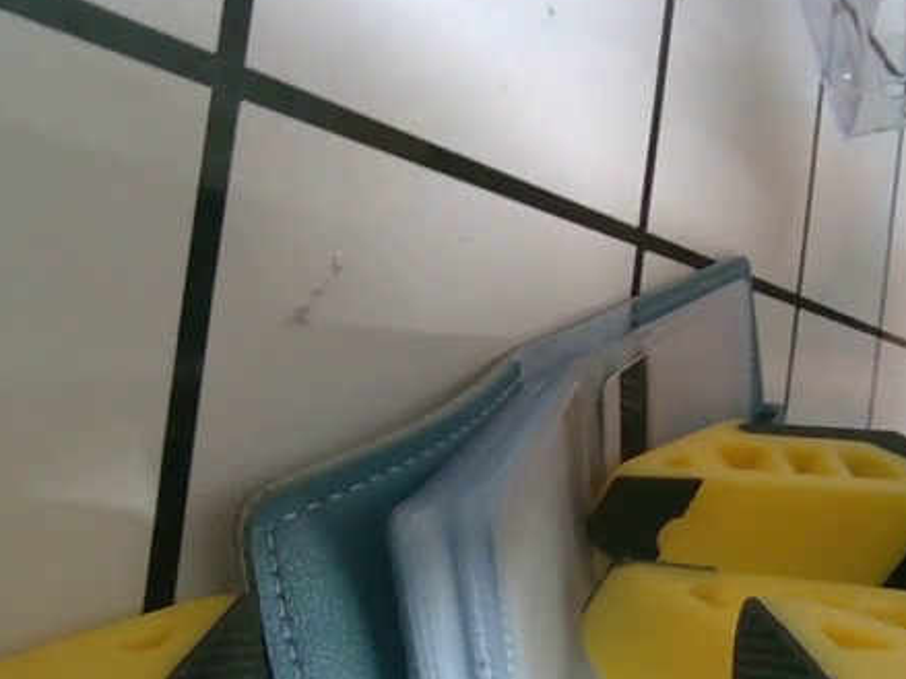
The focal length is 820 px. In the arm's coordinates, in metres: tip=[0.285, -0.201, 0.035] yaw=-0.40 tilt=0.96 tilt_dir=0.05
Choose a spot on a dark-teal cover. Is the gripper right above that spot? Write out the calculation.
Dark-teal cover: at (318, 632)
Spot straight below the gripper: (439, 613)
Offset right in the image ≈ -0.010 m
Offset up in the image ≈ -0.002 m
Image right, in the arm's axes = (cos(yaw), sin(yaw)) = (cos(-0.40), sin(-0.40)) = (0.921, -0.389)
Image up, in the arm's axes = (-sin(yaw), cos(yaw)) = (0.389, 0.921)
Move = offset right · image right + offset up · image up = -0.010 · (0.921, -0.389) + (-0.002) · (0.389, 0.921) = (-0.010, 0.002) m
Target = tip + move = (0.285, -0.201) + (-0.010, 0.002) = (0.275, -0.199) m
Distance to move = √((-0.010)² + 0.002²) = 0.010 m
Lined up (within 0.02 m)? 0.010 < 0.02, so yes
